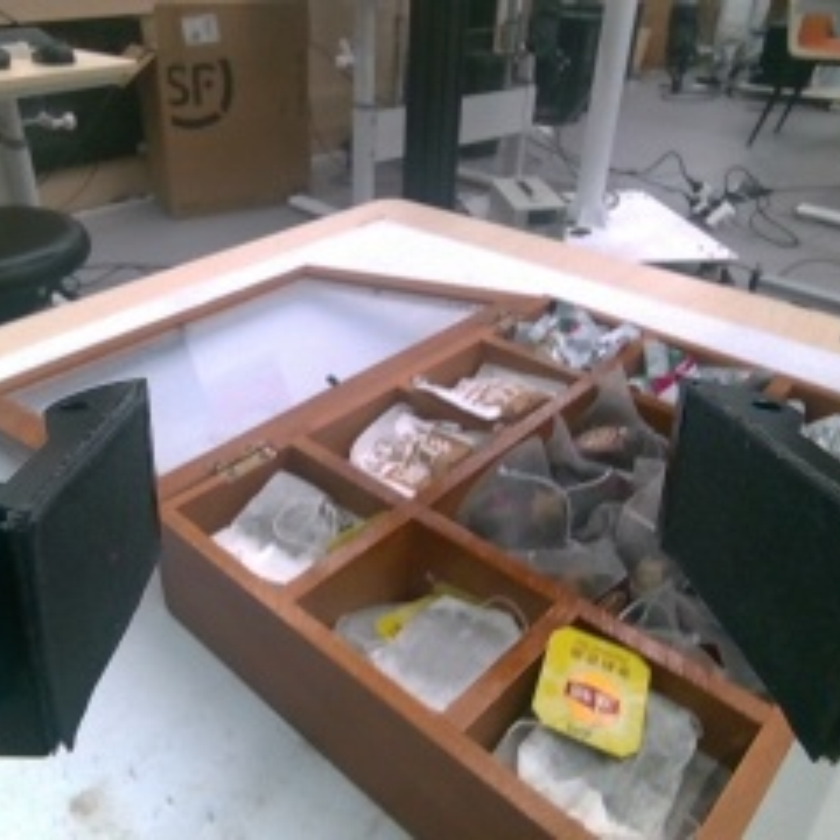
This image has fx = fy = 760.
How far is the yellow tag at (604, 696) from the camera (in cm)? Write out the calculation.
True span ≈ 2.8 cm
Endpoints: (540, 671), (644, 712)
Span in pixels = √((644 − 540)² + (712 − 671)²) = 112 px
Depth = focal length × true span / span in pixels = 760 × 2.8 / 112 = 19.0 cm
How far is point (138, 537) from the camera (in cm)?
9.3
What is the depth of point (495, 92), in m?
2.536
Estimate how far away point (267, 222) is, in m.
2.561
